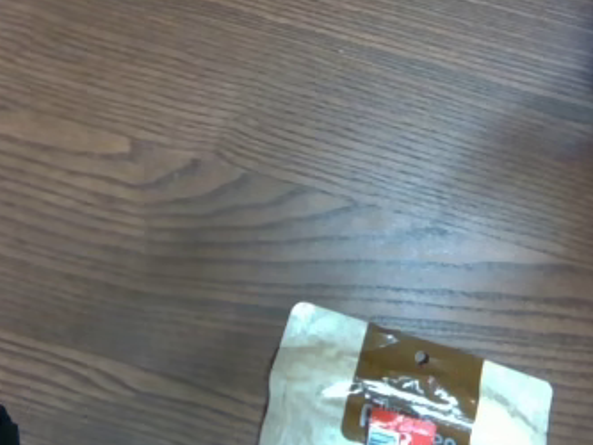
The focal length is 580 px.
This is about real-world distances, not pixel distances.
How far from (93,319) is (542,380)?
0.842 feet

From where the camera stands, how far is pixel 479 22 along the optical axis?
1.102 feet

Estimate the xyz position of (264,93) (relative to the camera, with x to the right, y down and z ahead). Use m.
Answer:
(-0.018, -0.074, 0.335)

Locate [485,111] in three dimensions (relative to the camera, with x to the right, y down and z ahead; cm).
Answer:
(11.0, -6.4, 33.2)

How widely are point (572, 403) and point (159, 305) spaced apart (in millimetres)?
242

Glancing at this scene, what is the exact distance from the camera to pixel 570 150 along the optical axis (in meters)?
0.330

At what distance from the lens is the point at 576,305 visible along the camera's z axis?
0.325 meters

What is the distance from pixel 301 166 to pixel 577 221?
0.534ft

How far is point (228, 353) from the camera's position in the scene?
1.068 feet

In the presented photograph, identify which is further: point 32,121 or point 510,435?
point 32,121

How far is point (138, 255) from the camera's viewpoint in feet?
1.081

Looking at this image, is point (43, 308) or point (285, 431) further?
point (43, 308)

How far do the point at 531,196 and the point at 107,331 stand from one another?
0.253 meters

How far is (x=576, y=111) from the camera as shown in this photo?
1.089 ft

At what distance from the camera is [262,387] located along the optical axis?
324 mm

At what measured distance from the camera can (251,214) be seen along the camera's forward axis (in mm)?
330

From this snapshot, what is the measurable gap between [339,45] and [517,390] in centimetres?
22.1

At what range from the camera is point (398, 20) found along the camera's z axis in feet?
1.104

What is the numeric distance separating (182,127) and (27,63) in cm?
9.6

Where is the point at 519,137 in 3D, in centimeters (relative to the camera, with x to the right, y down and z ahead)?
(12.9, -4.9, 33.1)

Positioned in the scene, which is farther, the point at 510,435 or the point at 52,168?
the point at 52,168
